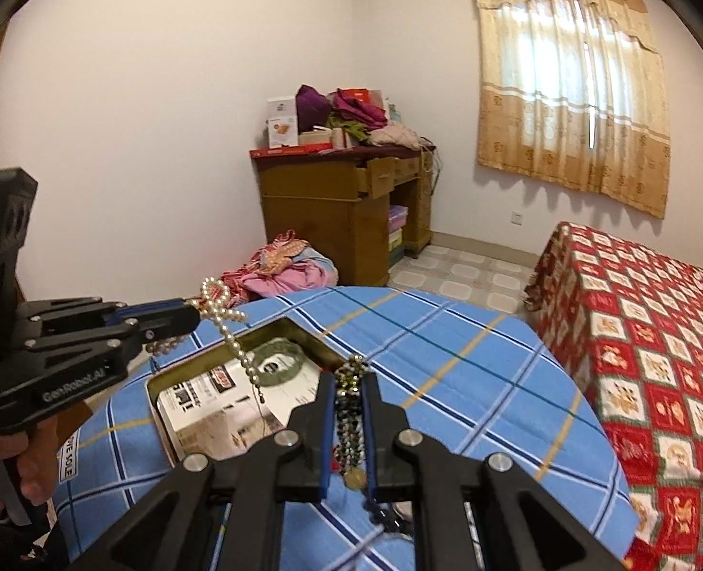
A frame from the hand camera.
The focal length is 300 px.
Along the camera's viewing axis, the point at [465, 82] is 1.63 m out.
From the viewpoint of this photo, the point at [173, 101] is 0.89 m away.
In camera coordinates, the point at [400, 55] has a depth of 1.74 m.
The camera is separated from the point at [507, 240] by 2.03 m.
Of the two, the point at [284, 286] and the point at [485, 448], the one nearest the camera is the point at [485, 448].
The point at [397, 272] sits 1.93 m from the camera.
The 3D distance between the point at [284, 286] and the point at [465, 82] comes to 1.88 m.
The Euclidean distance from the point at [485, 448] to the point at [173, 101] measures 1.43 m.
